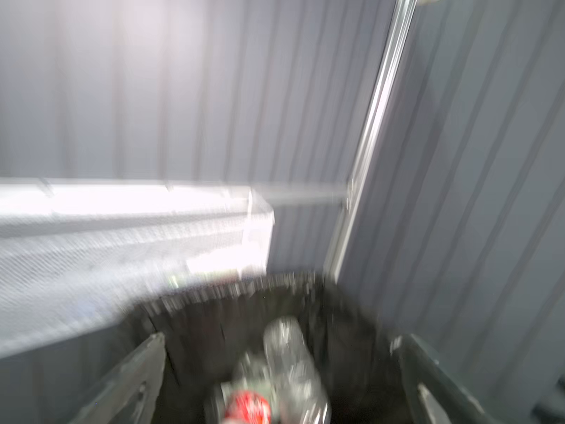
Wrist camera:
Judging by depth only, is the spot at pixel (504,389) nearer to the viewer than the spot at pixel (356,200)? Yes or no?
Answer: yes
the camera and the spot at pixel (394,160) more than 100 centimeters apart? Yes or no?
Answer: no
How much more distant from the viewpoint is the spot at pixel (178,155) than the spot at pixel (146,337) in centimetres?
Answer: 12.7 centimeters
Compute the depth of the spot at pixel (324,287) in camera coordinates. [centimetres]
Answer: 40.7 centimeters
